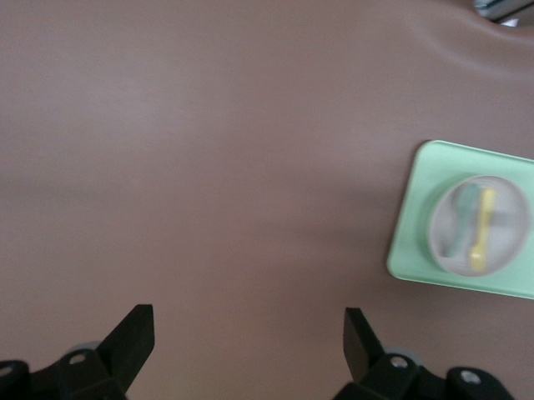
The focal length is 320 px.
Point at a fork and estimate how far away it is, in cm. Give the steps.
Position in the image: (477, 254)
Opposite edges: (475, 271), (487, 188)
Size in pixels = √((487 − 475)² + (271 − 188)²) = 84 px
Actual size ≈ 15.9 cm
Depth = focal length × actual size / size in pixels = 320 × 15.9 / 84 = 60.6 cm
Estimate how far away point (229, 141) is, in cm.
54.9
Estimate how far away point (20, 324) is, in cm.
57.5
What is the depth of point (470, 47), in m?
0.555
